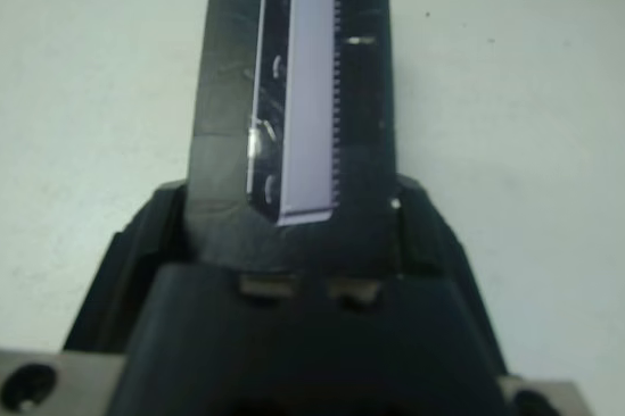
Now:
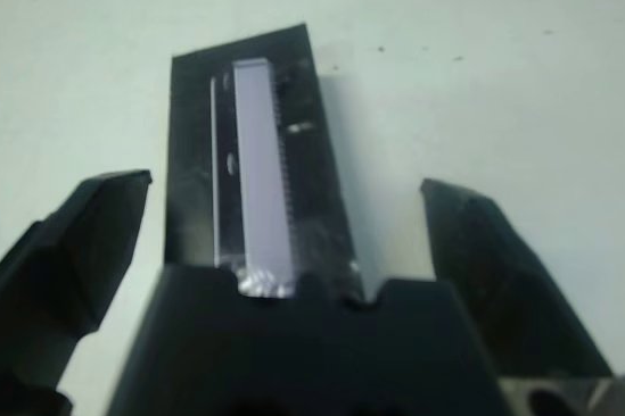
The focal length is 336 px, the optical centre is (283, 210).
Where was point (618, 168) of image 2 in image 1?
[598, 153]
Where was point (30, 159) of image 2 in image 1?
[52, 3]
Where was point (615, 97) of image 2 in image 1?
[607, 101]
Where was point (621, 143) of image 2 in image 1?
[604, 136]
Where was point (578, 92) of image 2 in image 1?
[578, 89]
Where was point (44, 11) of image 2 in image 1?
out of view
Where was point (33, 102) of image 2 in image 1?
out of view
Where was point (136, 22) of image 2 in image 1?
out of view
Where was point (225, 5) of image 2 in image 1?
out of view
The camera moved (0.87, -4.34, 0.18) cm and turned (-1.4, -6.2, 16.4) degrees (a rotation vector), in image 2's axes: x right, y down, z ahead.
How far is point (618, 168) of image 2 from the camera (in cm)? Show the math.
Same point in image 1: (598, 153)
Lens distortion: too large to triangulate
Depth: about 10.5 cm
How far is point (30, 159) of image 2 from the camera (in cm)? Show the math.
Same point in image 1: (52, 3)
Lens distortion: small
Without the rotation = (52, 3) rotated by (1.4, 6.2, -16.4) degrees = (53, 72)
Shift in y = 72 - 159 = -87 px
Pixels from centre = 72 - 210 = -138 px
Depth = (focal length * move down - pixels from centre * move ahead) / shift = (336 * (-4.34) - (-138) * 0.18) / (-87) = (-1458.24 - (-24.84)) / (-87) = -1433.4 / (-87) = 16.5 cm
